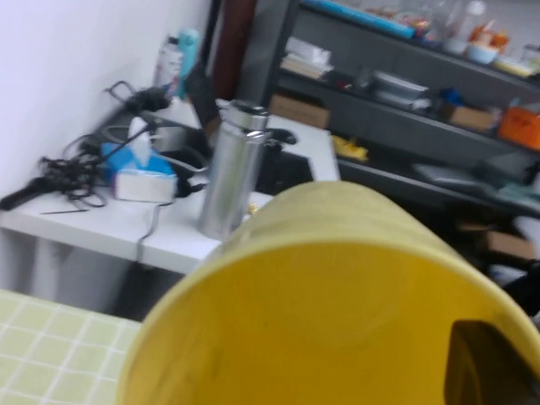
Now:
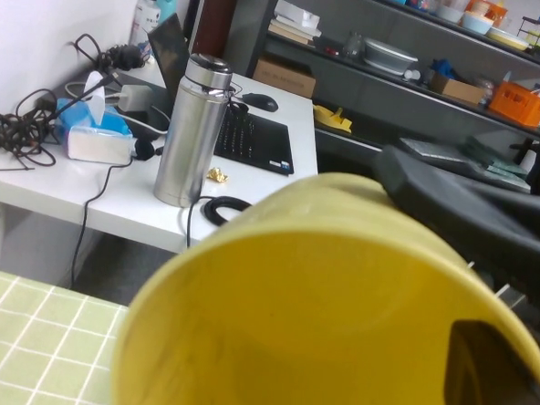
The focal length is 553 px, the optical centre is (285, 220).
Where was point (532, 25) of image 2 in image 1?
[533, 53]
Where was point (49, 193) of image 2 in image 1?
[105, 233]
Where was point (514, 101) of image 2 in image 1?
[522, 125]
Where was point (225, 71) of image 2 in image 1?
[263, 114]
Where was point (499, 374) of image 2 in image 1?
on the gripper
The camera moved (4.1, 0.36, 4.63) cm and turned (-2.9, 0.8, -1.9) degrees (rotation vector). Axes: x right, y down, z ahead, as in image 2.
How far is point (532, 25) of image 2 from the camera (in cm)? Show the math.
Match in image 1: (533, 53)
Lens distortion: small
Corrected for the turn = (533, 53) rotated by (2.9, -0.8, 1.9) degrees = (534, 31)
Parallax in y = 31 - 25 = 6 px, too small to triangulate
Depth by eye: about 237.7 cm
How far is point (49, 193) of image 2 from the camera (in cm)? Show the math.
Match in image 1: (105, 233)
Lens distortion: small
Corrected for the turn = (105, 233) rotated by (2.9, -0.8, 1.9) degrees = (96, 199)
Parallax in x = 96 - 49 = 47 px
Pixels from centre = 96 - 285 = -189 px
Depth = (focal length * move right - pixels from centre * move ahead) / parallax = (553 * 4.1 - (-189) * 4.63) / 47 = (2267.3 - (-875.07)) / 47 = 3142.37 / 47 = 66.9 cm
